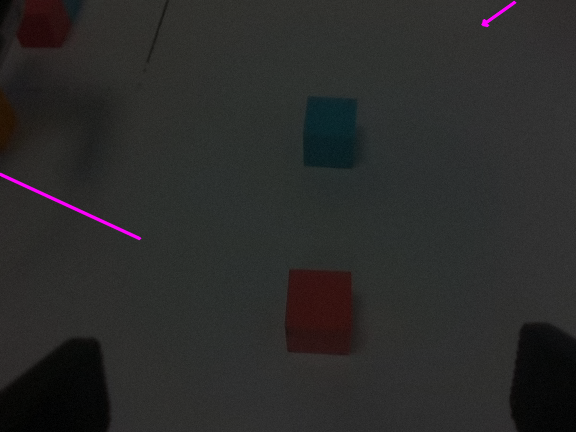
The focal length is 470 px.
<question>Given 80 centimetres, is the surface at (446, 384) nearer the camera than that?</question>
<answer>yes</answer>
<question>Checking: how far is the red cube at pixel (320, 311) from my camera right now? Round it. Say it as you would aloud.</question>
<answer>thirty-four centimetres</answer>
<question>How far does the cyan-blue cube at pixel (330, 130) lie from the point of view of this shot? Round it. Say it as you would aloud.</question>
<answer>forty-three centimetres</answer>
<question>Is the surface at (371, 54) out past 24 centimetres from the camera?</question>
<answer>yes</answer>
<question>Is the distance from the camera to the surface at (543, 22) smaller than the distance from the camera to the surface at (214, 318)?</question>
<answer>no</answer>
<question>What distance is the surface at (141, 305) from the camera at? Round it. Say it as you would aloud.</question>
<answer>thirty-eight centimetres</answer>
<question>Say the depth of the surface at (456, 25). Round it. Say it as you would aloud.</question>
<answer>fifty-eight centimetres</answer>
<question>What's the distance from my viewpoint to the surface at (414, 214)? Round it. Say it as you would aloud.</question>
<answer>forty-three centimetres</answer>
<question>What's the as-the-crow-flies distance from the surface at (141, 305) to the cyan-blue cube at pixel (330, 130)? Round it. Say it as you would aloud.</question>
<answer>twenty-two centimetres</answer>
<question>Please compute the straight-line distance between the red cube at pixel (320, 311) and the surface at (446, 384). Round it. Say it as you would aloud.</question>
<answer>ten centimetres</answer>
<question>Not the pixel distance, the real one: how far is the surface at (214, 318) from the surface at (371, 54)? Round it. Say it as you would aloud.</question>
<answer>thirty-six centimetres</answer>
